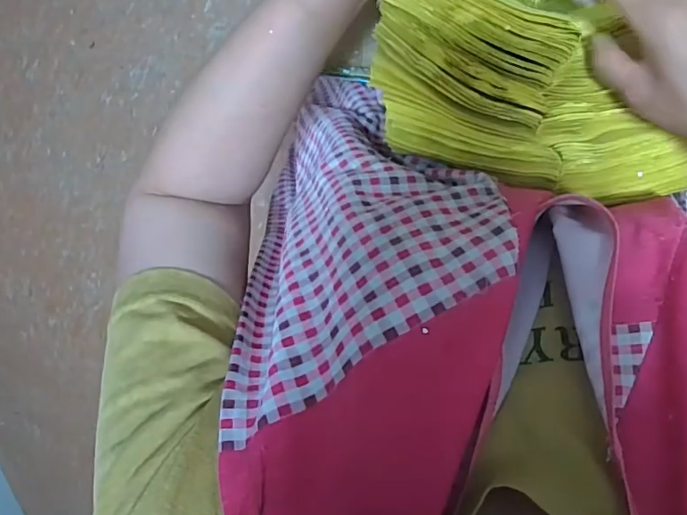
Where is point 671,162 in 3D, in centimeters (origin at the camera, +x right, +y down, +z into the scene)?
(20.9, -5.7, 30.0)

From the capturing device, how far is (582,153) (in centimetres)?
30.6

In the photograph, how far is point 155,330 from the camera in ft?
0.835

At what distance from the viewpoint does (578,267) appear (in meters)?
0.250

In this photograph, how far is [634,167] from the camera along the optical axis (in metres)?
0.305

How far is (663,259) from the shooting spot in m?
0.242

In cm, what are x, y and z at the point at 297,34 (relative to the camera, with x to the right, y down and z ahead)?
(-2.7, -11.0, 26.0)

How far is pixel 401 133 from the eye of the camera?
323mm

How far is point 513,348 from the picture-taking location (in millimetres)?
242

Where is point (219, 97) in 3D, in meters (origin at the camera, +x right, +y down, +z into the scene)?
(-0.069, -0.081, 0.278)

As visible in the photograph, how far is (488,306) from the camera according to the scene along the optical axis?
8.76 inches

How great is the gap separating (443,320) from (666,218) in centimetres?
14.4

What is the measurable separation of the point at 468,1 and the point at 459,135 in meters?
0.080

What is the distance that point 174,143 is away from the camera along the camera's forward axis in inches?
11.62
